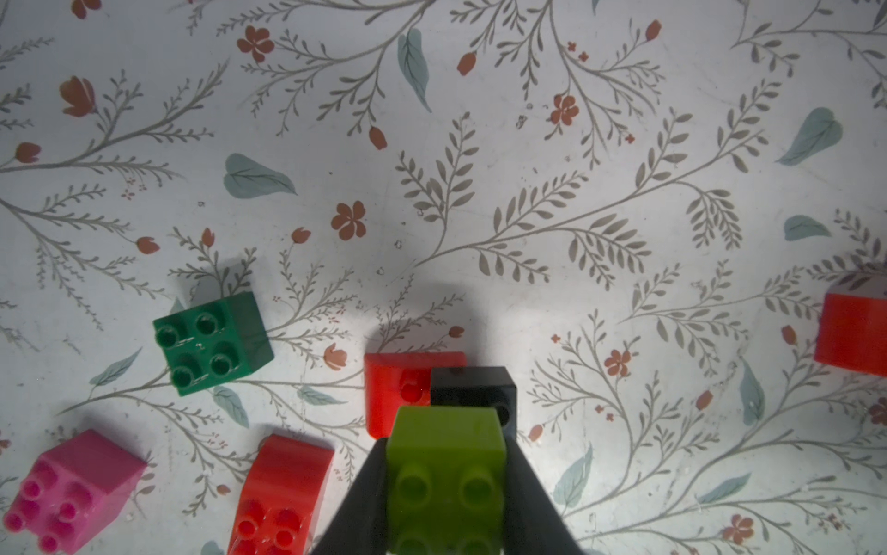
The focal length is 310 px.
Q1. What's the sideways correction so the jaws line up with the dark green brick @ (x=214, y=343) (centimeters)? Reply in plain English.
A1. Estimate: 9.4 centimeters to the left.

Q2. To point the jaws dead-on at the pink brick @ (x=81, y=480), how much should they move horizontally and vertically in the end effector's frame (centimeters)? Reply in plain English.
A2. The gripper should go 15.2 centimeters to the left and 4.2 centimeters down.

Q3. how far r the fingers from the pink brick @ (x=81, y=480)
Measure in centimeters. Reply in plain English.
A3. The pink brick @ (x=81, y=480) is 15.9 centimeters away.

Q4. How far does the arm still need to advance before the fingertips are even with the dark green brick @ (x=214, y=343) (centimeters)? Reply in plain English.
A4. 3.9 centimeters forward.

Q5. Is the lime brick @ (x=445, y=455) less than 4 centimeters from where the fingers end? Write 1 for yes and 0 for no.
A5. 1

